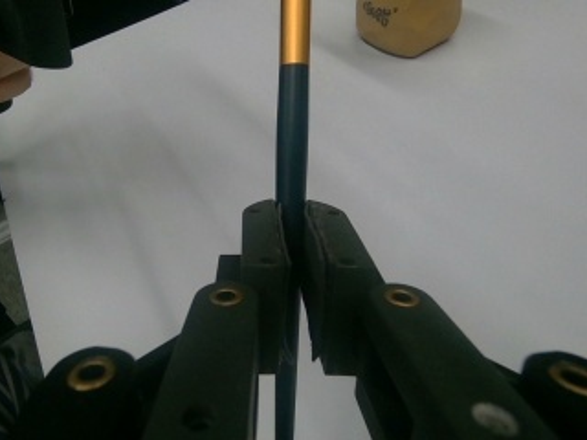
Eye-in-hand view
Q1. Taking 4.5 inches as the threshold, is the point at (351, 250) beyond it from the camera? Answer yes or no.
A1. no

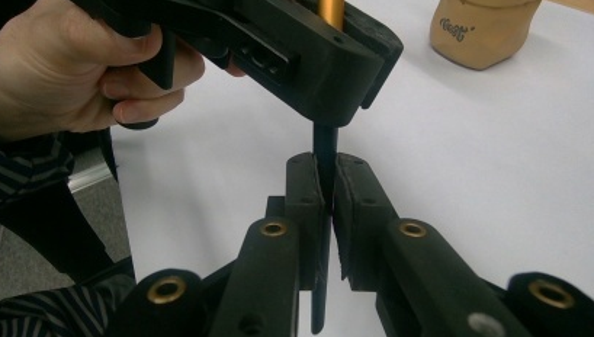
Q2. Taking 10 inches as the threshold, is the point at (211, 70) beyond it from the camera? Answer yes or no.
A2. yes

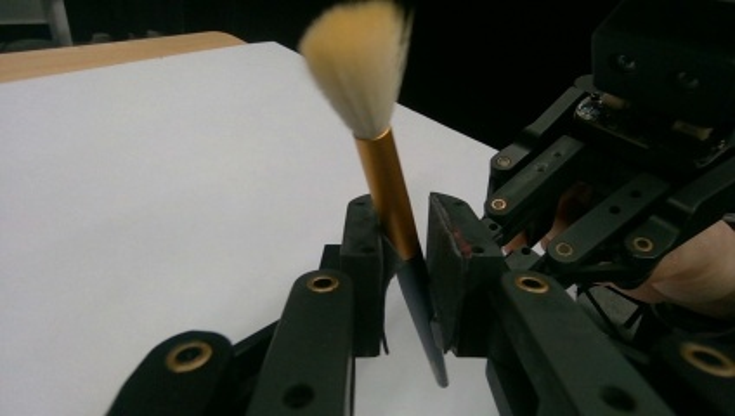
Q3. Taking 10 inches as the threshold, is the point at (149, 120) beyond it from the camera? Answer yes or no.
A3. yes

